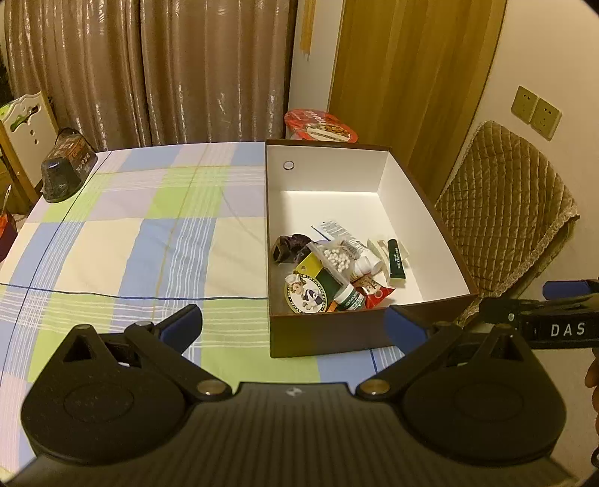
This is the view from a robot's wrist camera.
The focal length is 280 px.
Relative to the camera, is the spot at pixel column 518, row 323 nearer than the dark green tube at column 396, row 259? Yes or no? yes
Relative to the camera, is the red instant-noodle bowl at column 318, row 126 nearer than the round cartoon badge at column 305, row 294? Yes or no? no
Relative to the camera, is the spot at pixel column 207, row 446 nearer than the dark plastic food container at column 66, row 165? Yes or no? yes
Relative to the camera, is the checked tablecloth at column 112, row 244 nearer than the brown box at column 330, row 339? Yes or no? no
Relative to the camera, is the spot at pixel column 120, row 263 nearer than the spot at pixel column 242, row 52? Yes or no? yes
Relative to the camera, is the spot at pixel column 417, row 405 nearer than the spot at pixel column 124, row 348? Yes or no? yes
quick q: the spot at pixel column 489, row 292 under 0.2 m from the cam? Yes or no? no
